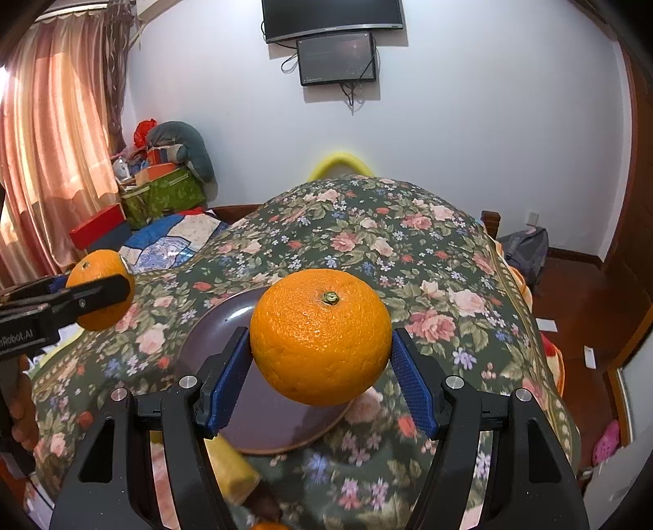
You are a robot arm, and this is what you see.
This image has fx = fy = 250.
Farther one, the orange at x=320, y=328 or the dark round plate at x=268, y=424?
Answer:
the dark round plate
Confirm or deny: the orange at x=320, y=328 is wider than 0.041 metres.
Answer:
yes
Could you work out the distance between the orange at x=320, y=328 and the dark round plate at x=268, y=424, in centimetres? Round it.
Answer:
15 centimetres
